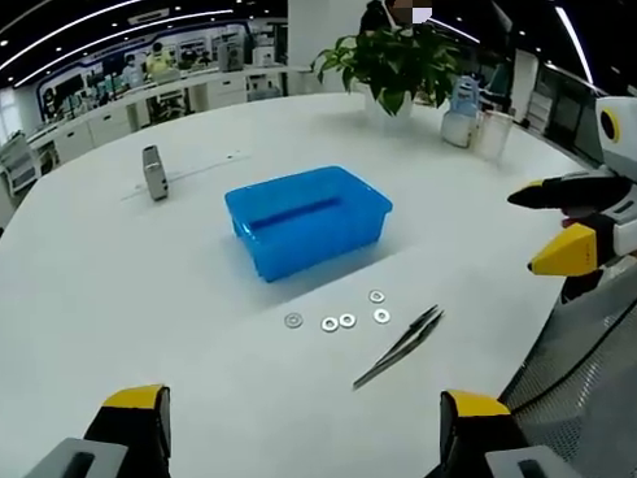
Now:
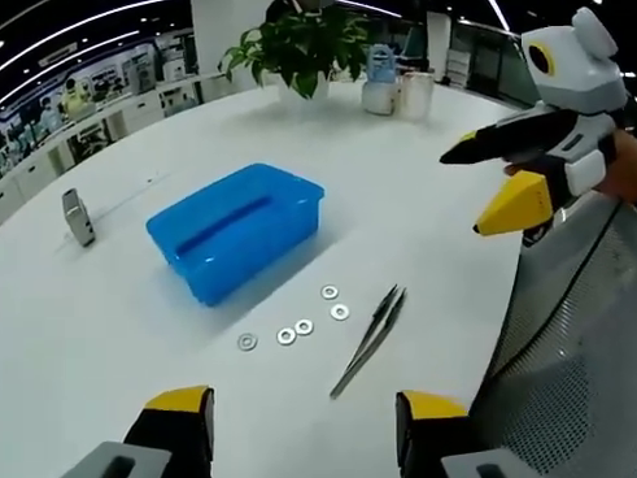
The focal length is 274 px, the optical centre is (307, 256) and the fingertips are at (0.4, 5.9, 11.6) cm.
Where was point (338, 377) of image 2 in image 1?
[365, 371]
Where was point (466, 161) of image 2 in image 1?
[530, 205]
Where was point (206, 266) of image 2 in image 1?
[273, 247]
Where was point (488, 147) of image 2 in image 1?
[550, 197]
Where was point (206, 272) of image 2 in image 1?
[273, 251]
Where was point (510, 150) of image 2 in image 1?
[569, 204]
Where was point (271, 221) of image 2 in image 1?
[339, 221]
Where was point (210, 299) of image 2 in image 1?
[270, 276]
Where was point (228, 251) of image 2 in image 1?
[296, 238]
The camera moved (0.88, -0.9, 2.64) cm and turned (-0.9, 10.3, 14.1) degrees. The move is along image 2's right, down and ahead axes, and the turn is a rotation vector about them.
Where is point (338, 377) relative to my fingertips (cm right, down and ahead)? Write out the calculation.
Same point in image 1: (365, 371)
Lens distortion: small
With the camera's turn undone = (365, 371) rotated by (0.9, -10.3, -14.1) degrees = (340, 352)
Parallax in y = 352 - 377 = -25 px
Pixels from centre = 352 - 256 = 96 px
Depth = (focal length × move down - pixels from centre × move ahead) / parallax = (274 × (-0.9) - 96 × 2.64) / (-25) = (-246.6 - 253.44) / (-25) = -500.04 / (-25) = 20.0 cm
Right of the camera ≈ 2.4 cm
Down from the camera ≈ 9.5 cm
Offset = (right, down, depth) - fingertips = (2.4, 9.5, 20.0) - (0.4, 5.9, 11.6) = (2.0, 3.6, 8.4) cm
If I closed now, would that point be between the fingertips? no
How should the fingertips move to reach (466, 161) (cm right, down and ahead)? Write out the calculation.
Same point in image 1: (530, 205)
Lens distortion: too large to triangulate
Estimated depth ≈ 17.6 cm
Right of the camera ≈ 12.2 cm
Down from the camera ≈ -7.3 cm
Offset = (right, down, depth) - fingertips = (12.2, -7.3, 17.6) - (0.4, 5.9, 11.6) = (11.8, -13.2, 6.0) cm
If I closed now, would that point be between the fingertips? no
